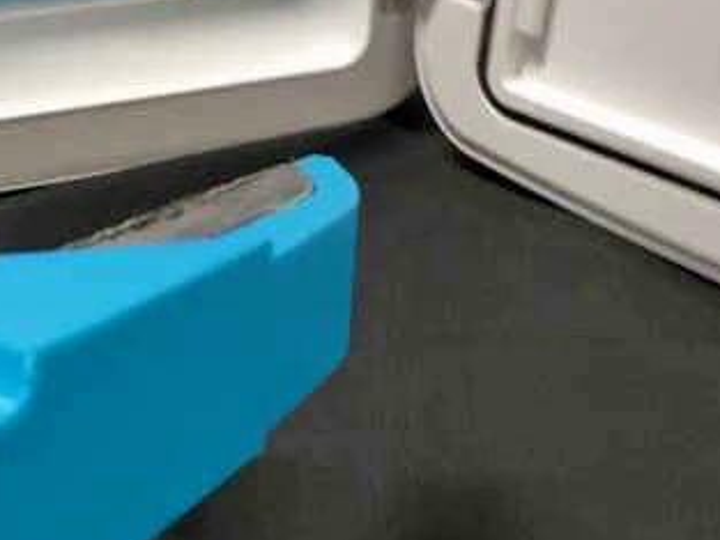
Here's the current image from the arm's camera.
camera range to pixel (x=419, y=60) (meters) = 0.344
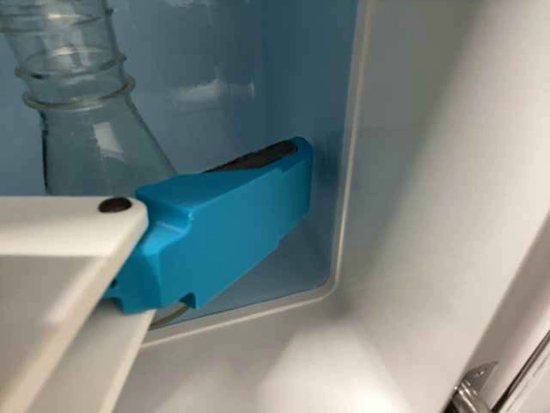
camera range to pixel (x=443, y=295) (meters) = 0.118
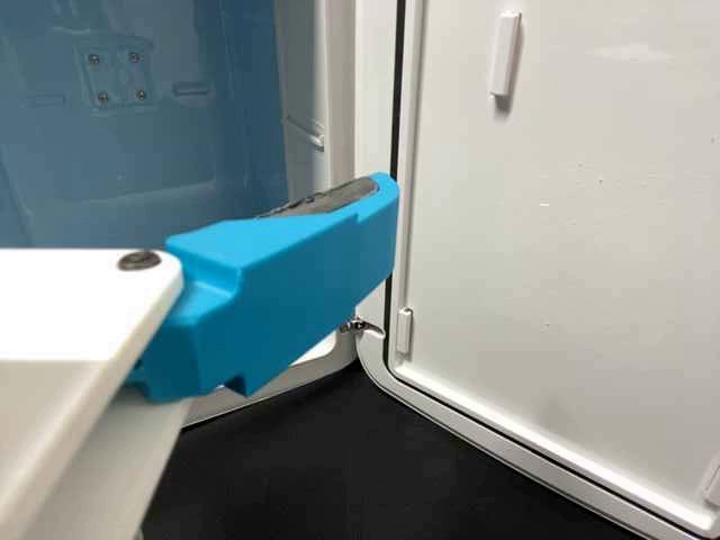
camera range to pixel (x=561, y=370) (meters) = 0.270
